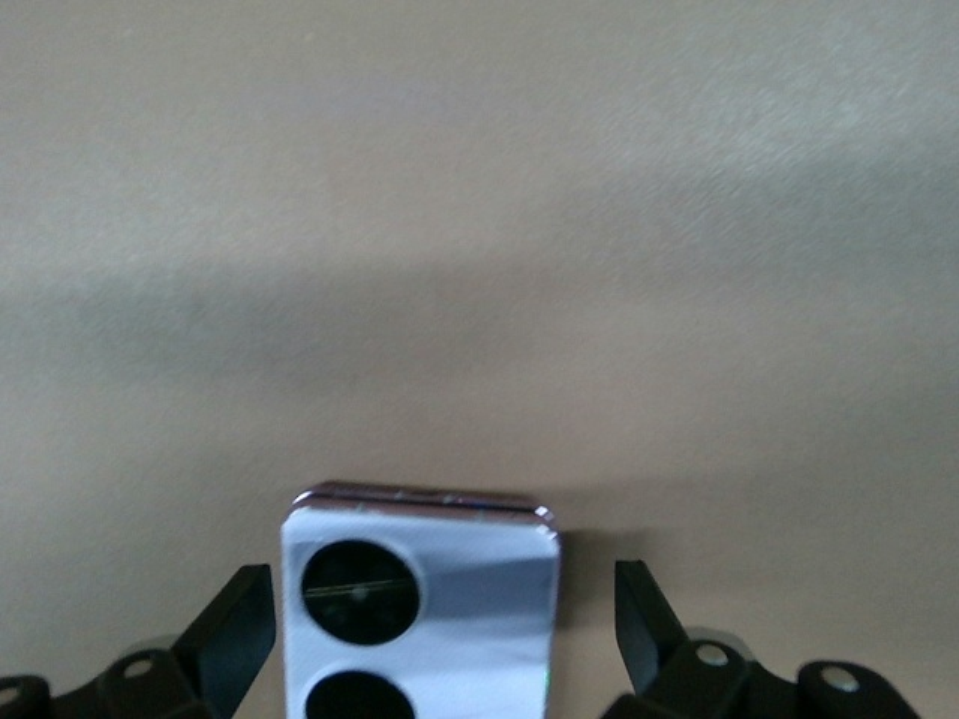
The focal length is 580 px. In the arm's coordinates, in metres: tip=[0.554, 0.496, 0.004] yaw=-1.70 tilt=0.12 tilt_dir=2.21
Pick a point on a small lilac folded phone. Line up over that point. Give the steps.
Small lilac folded phone: at (421, 599)
Going straight down, the gripper lands at: (445, 572)
Error right in the picture ≈ -0.006 m
Error up in the picture ≈ -0.003 m
Picture right, in the arm's axes = (cos(yaw), sin(yaw)) = (cos(-1.70), sin(-1.70)) = (-0.129, -0.992)
Picture up, in the arm's axes = (-sin(yaw), cos(yaw)) = (0.992, -0.129)
Move = error right * picture right + error up * picture up = -0.006 * (-0.129, -0.992) + (-0.003) * (0.992, -0.129) = (-0.002, 0.006) m
Target = tip + move = (0.554, 0.496) + (-0.002, 0.006) = (0.552, 0.502) m
Length of the move = sqrt((-0.002)^2 + 0.006^2) = 0.006 m
Lined up before the move (within 0.02 m)? 0.006 < 0.02, so yes
